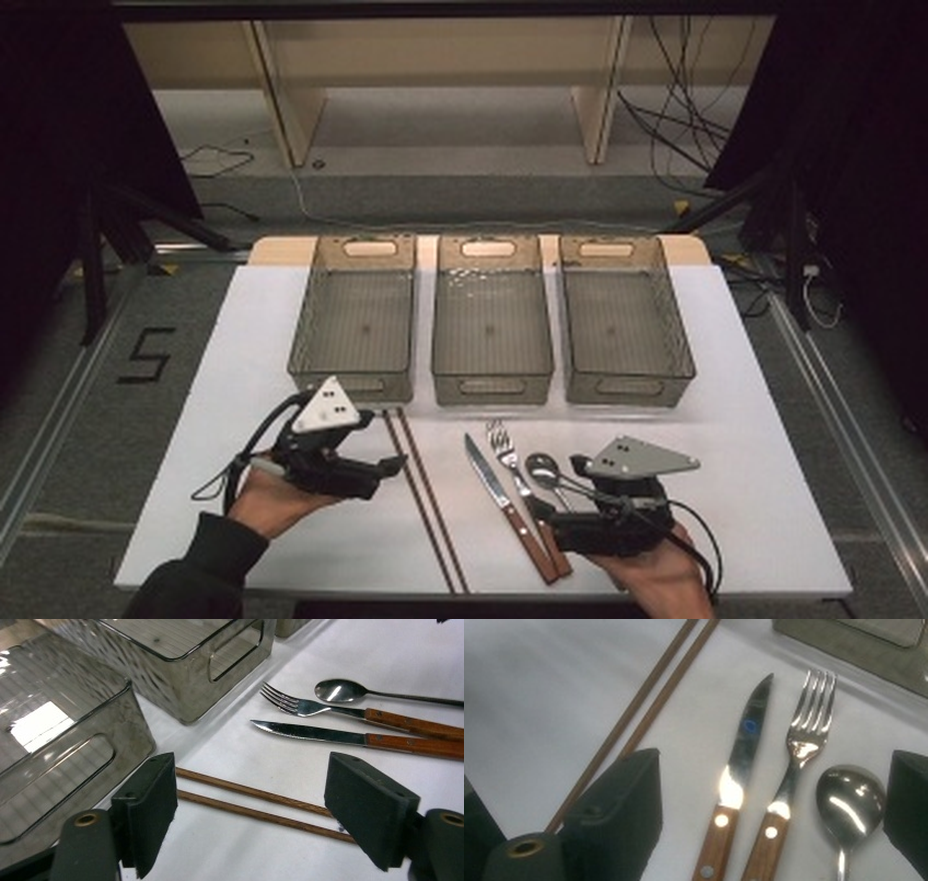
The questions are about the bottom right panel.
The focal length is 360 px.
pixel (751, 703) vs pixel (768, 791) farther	Pixel (751, 703).
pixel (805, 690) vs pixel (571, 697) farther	Pixel (571, 697).
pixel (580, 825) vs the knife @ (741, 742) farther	The knife @ (741, 742).
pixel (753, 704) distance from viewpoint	0.236 metres.
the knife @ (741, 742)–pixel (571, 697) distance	0.142 metres.
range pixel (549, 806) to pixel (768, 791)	0.132 metres.
